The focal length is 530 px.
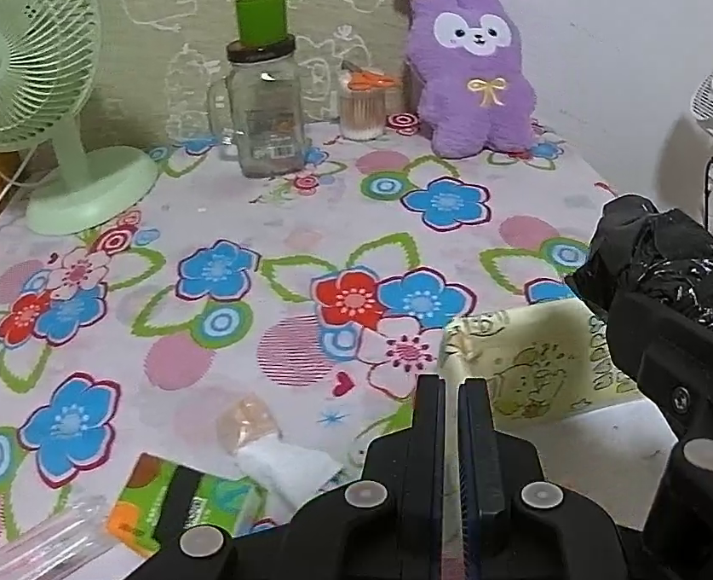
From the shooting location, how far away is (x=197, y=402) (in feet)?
1.077

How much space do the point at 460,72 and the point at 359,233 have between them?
8.75 inches

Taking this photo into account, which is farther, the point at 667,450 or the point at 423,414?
the point at 667,450

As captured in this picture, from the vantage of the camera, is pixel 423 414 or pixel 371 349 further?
pixel 371 349

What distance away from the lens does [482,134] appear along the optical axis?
538mm

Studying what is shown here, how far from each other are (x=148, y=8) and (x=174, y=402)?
0.475 m

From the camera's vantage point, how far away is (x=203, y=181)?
556 mm

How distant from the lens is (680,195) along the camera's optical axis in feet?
2.709

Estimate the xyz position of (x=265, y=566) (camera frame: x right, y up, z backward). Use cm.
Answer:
(-1.5, -4.2, -7.1)

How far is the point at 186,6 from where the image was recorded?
1.783ft

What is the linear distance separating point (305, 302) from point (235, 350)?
6.6 cm

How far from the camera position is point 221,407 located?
1.062 feet

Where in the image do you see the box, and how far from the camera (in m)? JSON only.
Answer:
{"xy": [525, 368], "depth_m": 0.241}

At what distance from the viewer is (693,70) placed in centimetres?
66.4

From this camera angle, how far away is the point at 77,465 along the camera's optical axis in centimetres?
29.2

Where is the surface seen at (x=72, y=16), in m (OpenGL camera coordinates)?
(-0.252, 0.220, -0.354)

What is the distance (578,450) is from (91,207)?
0.499 m

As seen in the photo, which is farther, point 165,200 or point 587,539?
point 165,200
